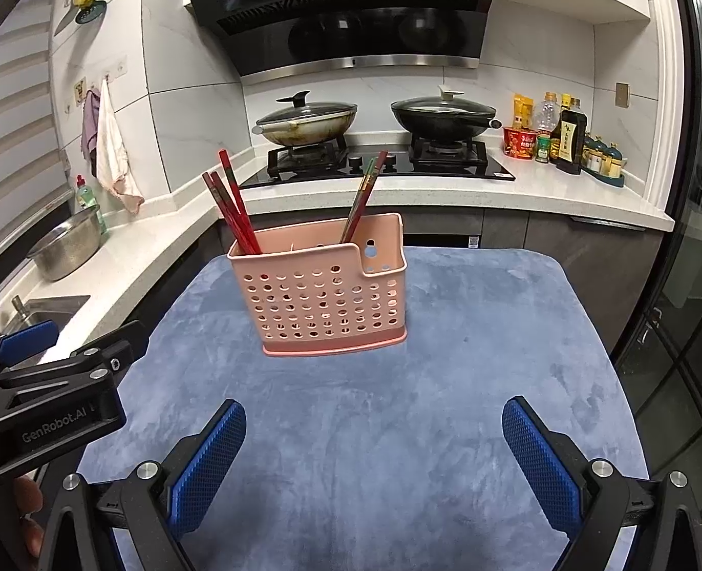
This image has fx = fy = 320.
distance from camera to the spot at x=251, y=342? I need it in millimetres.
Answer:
418 millimetres
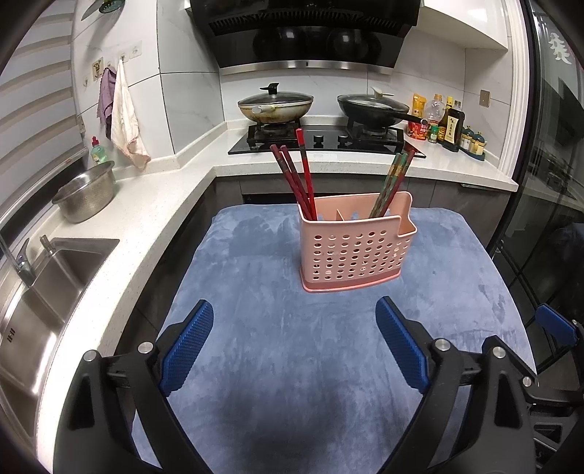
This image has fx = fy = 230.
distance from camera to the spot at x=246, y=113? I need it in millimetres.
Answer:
794 millimetres
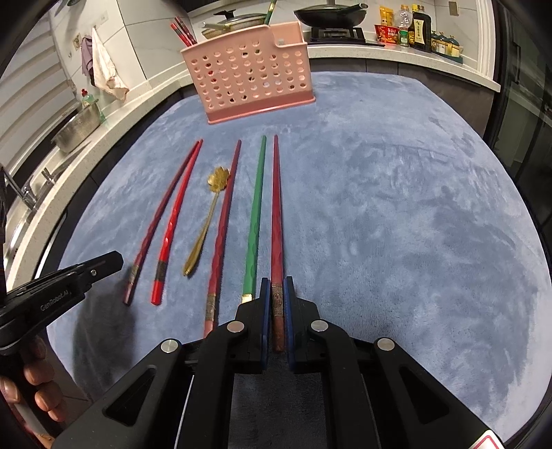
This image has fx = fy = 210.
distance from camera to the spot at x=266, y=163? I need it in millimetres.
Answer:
223 millimetres
